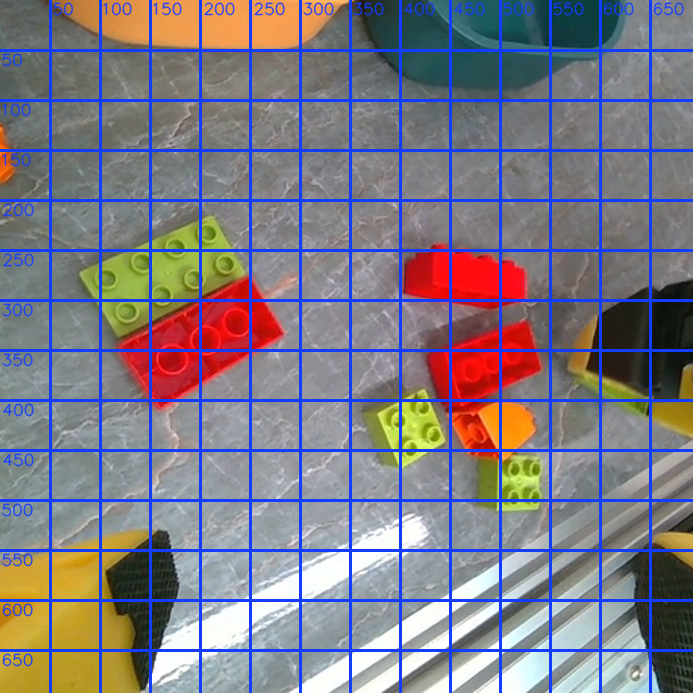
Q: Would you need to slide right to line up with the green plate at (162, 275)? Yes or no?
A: no
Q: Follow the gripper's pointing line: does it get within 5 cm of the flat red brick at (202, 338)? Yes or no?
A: no
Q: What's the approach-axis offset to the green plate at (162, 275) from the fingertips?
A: Estimated 16.9 cm.
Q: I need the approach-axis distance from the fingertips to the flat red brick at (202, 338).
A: 15.4 cm or so.
